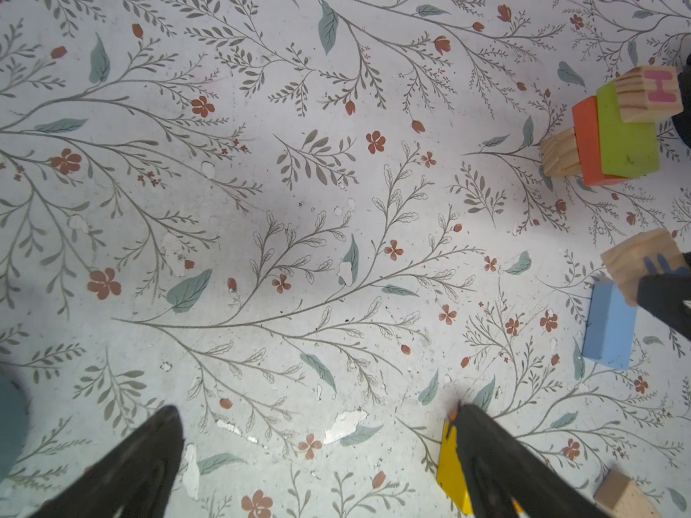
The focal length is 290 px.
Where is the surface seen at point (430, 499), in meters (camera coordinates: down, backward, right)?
(0.161, -0.216, 0.060)

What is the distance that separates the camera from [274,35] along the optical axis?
0.702 ft

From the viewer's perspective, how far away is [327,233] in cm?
21.2

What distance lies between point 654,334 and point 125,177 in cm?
44.7

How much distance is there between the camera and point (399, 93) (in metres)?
0.238

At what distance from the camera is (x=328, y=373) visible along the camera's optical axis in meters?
0.204

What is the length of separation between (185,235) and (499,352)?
248mm

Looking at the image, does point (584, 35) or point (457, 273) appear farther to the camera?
point (584, 35)

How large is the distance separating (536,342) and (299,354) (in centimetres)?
19.4

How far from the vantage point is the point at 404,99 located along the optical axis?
23.9cm

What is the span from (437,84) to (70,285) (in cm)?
29.8

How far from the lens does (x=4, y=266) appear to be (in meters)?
0.158

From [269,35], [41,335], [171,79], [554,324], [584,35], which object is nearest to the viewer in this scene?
[41,335]

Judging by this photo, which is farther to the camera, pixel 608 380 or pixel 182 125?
pixel 608 380

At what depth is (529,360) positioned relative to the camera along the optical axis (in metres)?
0.248

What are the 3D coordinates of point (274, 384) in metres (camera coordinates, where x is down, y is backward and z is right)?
(0.079, -0.194, -0.049)

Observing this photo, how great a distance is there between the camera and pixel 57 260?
0.543 feet

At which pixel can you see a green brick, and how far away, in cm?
[626,143], 21.0 cm
